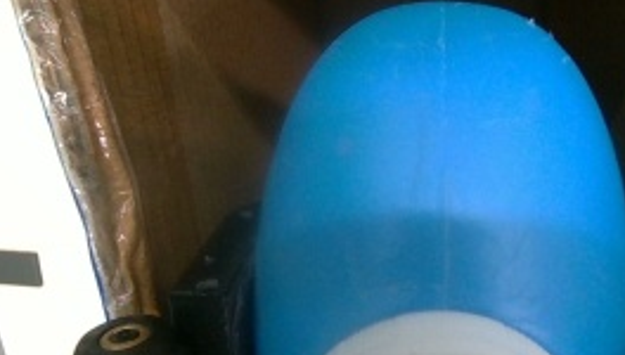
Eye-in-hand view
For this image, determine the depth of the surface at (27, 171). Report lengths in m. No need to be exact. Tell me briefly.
The surface at (27, 171) has a depth from the camera of 0.32 m.
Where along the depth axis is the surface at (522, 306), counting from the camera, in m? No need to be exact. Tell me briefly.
Relative to the camera, the surface at (522, 306) sits at a depth of 0.07 m.
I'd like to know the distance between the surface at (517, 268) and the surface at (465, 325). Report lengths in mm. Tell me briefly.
The Euclidean distance from the surface at (517, 268) to the surface at (465, 325) measures 11 mm.
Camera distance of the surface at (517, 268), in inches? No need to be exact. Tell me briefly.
The depth of the surface at (517, 268) is 3 in.
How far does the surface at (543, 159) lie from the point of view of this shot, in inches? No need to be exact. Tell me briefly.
The surface at (543, 159) is at a depth of 3 in.
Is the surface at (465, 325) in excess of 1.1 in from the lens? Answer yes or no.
yes
